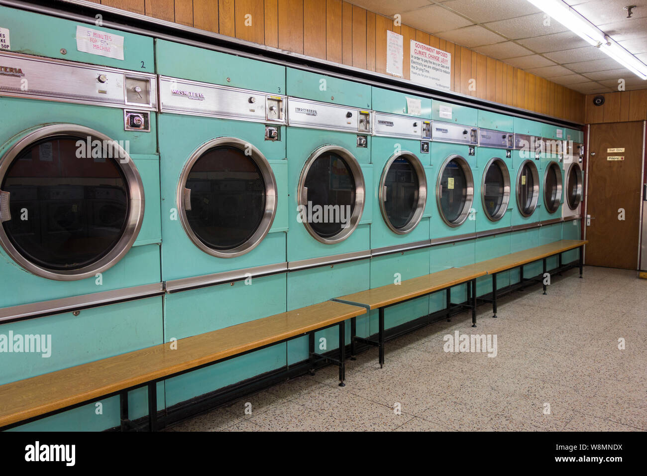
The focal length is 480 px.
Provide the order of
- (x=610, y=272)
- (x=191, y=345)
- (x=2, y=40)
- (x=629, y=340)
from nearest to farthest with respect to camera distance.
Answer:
(x=2, y=40) → (x=191, y=345) → (x=629, y=340) → (x=610, y=272)

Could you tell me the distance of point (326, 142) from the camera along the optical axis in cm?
408

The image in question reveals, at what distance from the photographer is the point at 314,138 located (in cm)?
398

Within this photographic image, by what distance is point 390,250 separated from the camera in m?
4.86

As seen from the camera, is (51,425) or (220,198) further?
(220,198)

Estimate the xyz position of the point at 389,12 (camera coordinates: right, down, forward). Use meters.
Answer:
(0.64, -2.16, 4.56)

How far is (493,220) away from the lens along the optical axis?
655 cm

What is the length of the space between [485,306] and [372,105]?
323 cm

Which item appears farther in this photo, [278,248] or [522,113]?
[522,113]

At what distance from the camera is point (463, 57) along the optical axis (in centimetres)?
582

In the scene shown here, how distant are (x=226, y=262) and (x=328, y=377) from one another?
133 centimetres

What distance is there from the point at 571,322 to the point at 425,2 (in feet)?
12.6

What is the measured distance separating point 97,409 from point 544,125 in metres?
7.54

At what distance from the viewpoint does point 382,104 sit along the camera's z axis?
4.62 metres

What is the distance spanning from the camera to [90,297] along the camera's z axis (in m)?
2.74

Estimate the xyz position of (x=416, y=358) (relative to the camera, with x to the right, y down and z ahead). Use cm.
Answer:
(86, 110, 436)

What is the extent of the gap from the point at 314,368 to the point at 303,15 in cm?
291

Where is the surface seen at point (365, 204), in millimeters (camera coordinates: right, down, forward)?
(399, -319, 4512)

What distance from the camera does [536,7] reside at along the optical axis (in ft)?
14.8

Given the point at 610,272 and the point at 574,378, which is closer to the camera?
the point at 574,378

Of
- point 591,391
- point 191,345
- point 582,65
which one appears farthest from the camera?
point 582,65

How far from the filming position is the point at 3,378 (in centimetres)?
247

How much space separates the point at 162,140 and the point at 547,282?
20.9 ft
